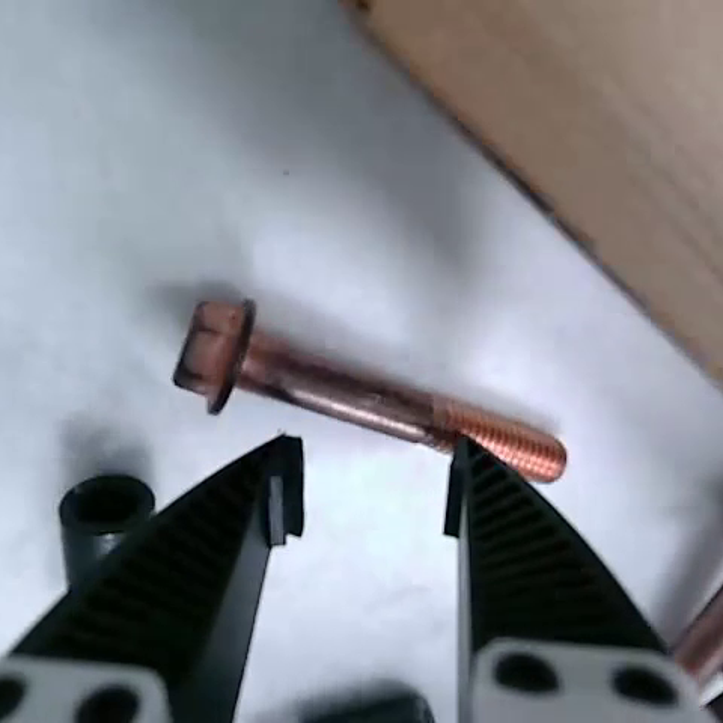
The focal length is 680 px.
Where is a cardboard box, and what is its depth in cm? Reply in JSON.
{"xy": [639, 181], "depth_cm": 11.0}
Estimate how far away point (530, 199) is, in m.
0.11
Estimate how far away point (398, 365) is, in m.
0.13
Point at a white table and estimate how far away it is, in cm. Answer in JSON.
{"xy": [23, 167], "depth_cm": 11.4}
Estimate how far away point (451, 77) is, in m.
0.10
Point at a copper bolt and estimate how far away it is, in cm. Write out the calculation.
Location: (368, 395)
Edge pixels: (184, 347), (504, 414)
Apparent span = √((504 − 184)² + (414 − 347)²) = 327 px
True span ≈ 6.2 cm
Distance from the camera = focal length × true span ÷ apparent span = 680 × 6.2 ÷ 327 = 12.9 cm
